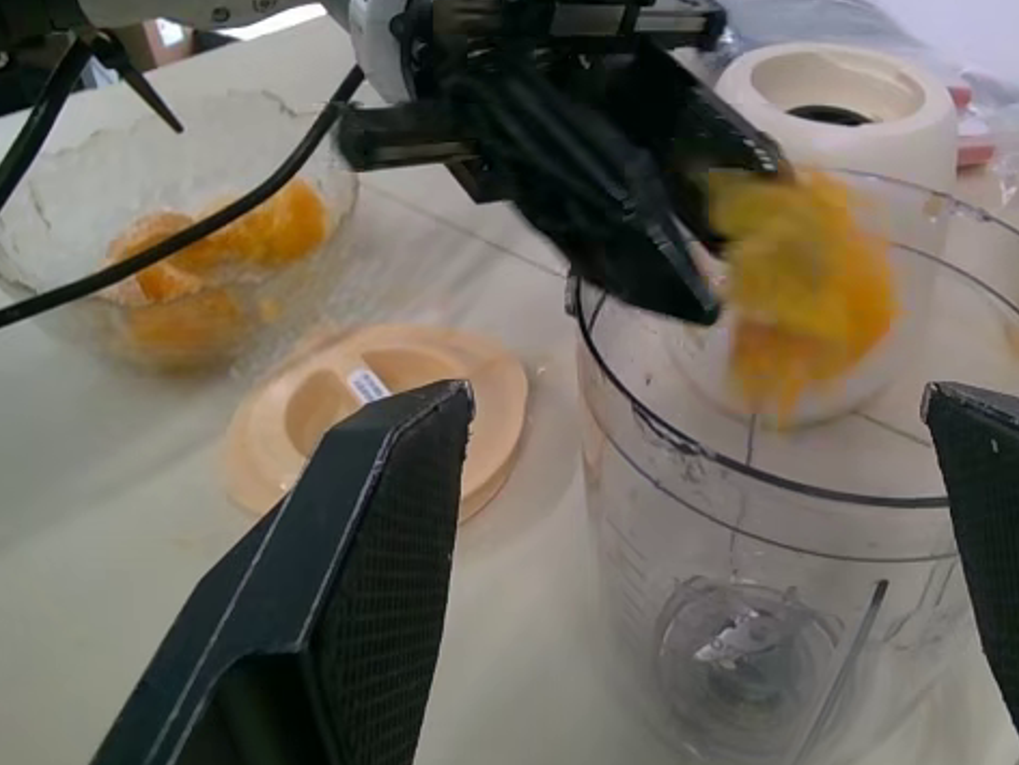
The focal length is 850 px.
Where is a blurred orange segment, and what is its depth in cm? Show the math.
Position in the image: (808, 279)
Endpoints: (794, 171), (821, 389)
Span in pixels = sqrt((821 - 794)**2 + (389 - 171)**2) = 220 px
True span ~ 4.3 cm
Distance from the camera = focal length * true span / span in pixels = 850 * 4.3 / 220 = 16.6 cm
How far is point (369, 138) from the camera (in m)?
0.170
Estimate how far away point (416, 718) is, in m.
0.080
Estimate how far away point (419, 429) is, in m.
0.083
